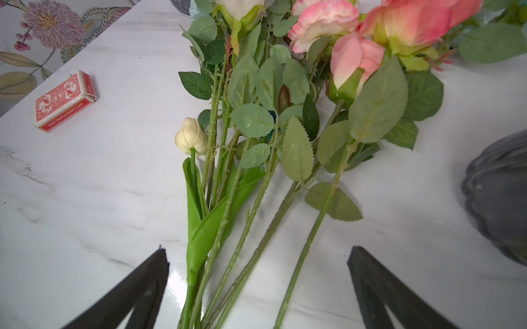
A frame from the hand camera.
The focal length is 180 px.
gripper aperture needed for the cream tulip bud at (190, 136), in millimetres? About 35 mm across.
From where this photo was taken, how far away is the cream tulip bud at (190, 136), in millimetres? Its depth is about 207 mm.
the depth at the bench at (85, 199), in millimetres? It's 241 mm away.
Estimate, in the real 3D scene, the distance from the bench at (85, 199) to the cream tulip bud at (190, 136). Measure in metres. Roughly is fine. 0.17 m
